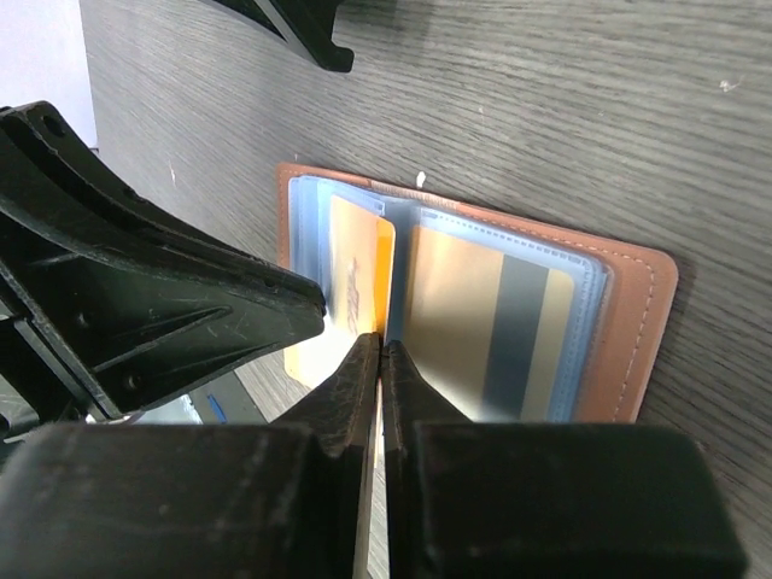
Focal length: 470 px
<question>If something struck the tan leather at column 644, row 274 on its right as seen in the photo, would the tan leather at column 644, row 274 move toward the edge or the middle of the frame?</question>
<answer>the middle</answer>
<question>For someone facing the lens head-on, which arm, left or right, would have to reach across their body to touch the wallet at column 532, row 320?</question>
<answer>right</answer>
